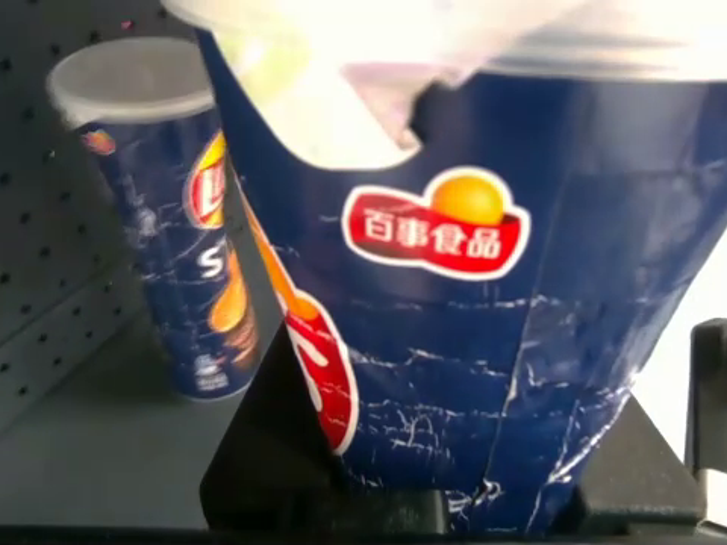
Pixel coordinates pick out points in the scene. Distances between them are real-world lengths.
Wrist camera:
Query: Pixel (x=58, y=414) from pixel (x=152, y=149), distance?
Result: 209 millimeters.
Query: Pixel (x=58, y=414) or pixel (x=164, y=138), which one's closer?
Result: Pixel (x=164, y=138).
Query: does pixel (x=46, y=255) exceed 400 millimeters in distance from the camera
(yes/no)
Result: No.
